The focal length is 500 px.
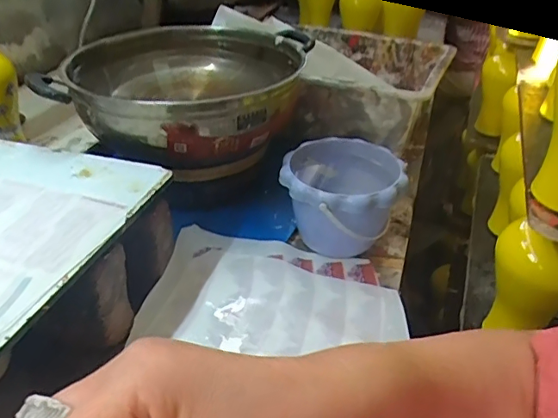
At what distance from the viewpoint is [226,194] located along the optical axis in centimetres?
77.0

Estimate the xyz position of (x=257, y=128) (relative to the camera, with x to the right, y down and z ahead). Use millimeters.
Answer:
(-27, -105, 647)

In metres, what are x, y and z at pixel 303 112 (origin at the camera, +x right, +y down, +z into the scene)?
(0.047, -0.187, 0.961)

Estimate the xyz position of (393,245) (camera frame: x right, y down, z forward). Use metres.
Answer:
(0.167, 0.054, 0.728)

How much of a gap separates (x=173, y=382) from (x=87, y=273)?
31.6 cm

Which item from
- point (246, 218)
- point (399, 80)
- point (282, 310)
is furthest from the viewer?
point (399, 80)

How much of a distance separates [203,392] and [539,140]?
64.1 centimetres

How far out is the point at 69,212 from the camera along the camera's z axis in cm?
51.8

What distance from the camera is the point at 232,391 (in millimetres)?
189

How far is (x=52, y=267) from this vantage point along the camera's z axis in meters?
0.449

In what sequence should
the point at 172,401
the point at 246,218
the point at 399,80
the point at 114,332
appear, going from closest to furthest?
the point at 172,401
the point at 114,332
the point at 246,218
the point at 399,80

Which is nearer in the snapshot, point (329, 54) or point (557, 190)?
point (557, 190)

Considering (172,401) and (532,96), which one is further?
(532,96)

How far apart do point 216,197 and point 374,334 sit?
1.049ft

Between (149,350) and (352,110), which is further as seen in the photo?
(352,110)

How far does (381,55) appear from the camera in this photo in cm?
132.4

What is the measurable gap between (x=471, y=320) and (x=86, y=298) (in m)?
0.504

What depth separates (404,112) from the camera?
0.929 m

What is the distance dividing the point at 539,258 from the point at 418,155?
1.711 feet

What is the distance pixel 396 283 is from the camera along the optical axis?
654 mm

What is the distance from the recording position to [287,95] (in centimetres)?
68.3

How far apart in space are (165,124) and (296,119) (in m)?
0.440

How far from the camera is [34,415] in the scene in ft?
0.627
